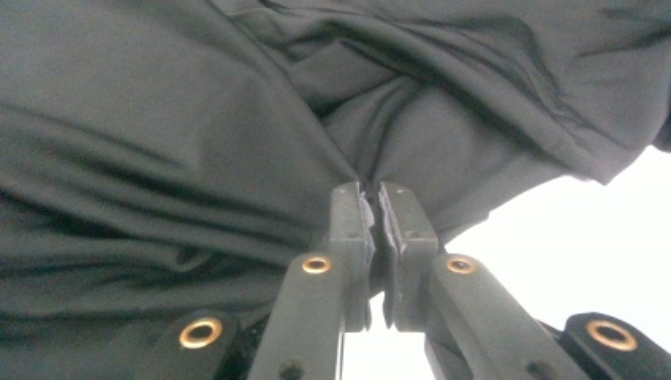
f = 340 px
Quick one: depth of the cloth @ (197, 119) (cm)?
Approx. 13.6 centimetres.

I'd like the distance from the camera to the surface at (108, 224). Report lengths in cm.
Approx. 12.7 centimetres.

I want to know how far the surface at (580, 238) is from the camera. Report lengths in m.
Approx. 0.150 metres.

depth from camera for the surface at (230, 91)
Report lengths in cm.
Approx. 14.0 centimetres.

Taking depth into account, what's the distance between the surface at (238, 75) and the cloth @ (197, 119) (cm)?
Approx. 2.5 centimetres.

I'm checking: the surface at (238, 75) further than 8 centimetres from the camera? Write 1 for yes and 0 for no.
1

